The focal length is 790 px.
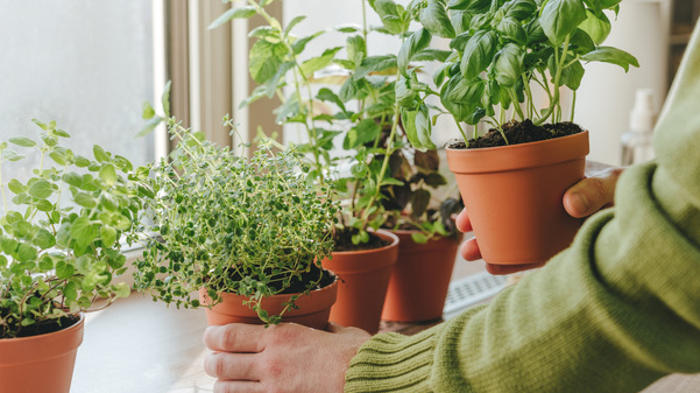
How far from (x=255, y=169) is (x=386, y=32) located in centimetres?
31

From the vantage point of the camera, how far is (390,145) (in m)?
1.11

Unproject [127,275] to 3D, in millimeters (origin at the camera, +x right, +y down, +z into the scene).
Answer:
(-380, 135, 1334)

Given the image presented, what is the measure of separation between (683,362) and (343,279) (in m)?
0.54

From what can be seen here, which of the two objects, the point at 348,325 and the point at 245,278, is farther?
the point at 348,325

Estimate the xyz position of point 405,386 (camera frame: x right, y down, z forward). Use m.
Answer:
(0.05, 0.18, 0.74)

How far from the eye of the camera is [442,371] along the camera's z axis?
0.68 metres

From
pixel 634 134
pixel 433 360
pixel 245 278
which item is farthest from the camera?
pixel 634 134

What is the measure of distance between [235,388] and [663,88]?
210 cm

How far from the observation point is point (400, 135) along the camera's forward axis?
1.21 m

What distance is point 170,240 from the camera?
85 cm

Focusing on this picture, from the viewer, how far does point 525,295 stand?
0.65 meters

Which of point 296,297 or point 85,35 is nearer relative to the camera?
point 296,297

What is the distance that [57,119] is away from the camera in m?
1.27

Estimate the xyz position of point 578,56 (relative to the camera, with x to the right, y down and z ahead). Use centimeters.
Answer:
(25, -16, 89)

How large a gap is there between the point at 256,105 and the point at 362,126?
1.23 ft

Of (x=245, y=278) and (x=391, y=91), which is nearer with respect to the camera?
(x=245, y=278)

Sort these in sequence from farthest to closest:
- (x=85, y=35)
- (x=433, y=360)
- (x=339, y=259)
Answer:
(x=85, y=35) → (x=339, y=259) → (x=433, y=360)

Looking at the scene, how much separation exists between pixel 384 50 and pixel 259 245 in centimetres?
118

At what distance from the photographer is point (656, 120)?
7.89 feet

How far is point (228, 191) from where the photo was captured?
870mm

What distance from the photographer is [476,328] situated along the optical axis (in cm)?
68

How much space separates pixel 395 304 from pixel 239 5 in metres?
0.62
